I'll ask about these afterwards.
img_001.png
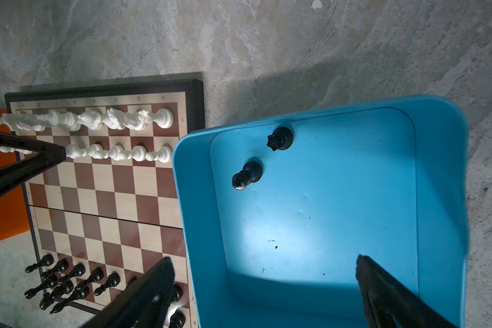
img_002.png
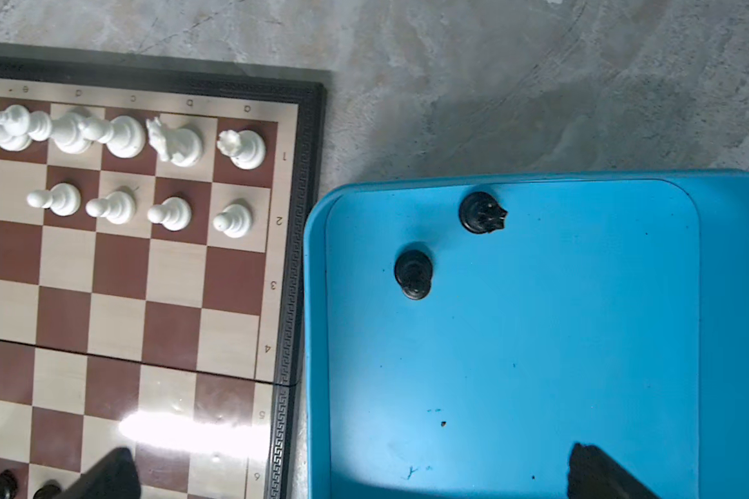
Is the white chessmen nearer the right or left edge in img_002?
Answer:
Left.
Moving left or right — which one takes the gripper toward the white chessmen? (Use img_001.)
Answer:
Left.
